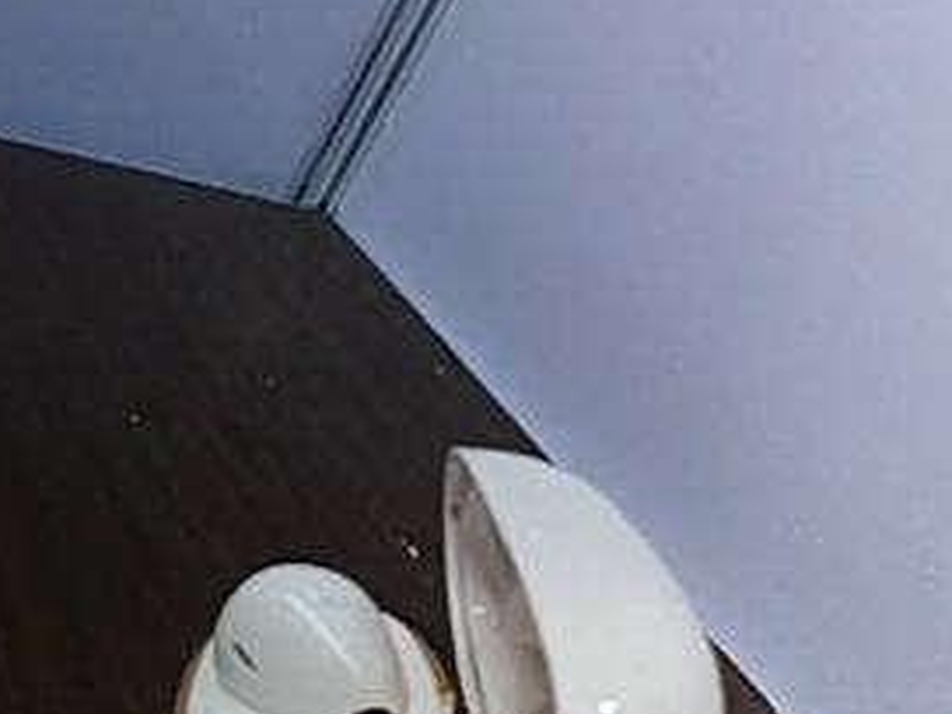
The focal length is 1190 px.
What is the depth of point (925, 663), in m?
0.533
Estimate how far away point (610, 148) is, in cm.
74.2
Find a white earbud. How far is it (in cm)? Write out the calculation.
Location: (302, 649)
Edges: (215, 664), (387, 631)
Size in the image = √((387 - 215)² + (664 - 631)²) = 175 px
Actual size ≈ 1.4 cm
Distance = focal length × actual size / size in the image = 1190 × 1.4 / 175 = 9.5 cm
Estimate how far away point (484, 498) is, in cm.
9.6
